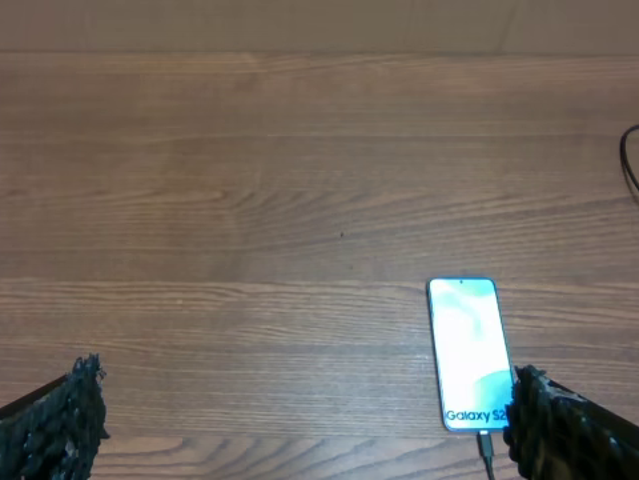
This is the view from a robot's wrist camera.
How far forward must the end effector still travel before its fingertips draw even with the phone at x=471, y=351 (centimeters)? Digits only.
28.5
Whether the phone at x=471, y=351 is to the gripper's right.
yes
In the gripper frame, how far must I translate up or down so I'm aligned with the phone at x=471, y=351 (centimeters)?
23.1 down
